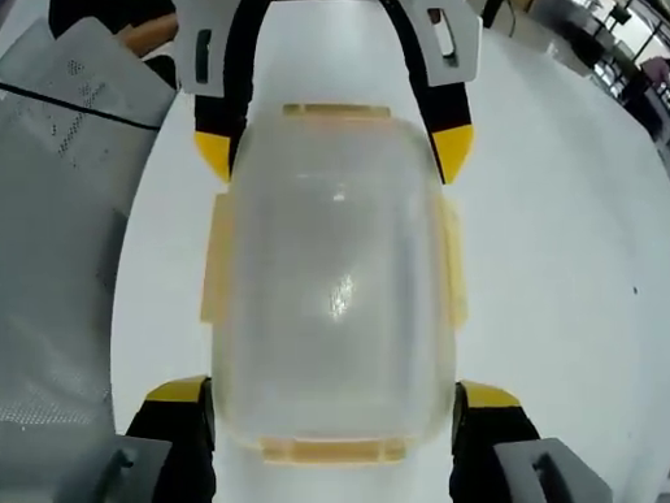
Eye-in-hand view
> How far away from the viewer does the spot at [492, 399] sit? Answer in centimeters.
The depth is 7.8 centimeters.
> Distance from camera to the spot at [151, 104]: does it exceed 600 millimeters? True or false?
False
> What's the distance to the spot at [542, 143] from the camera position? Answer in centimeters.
About 23.9 centimeters from the camera.
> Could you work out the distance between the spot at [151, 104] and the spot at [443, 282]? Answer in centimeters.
Around 33.6 centimeters, point to point.
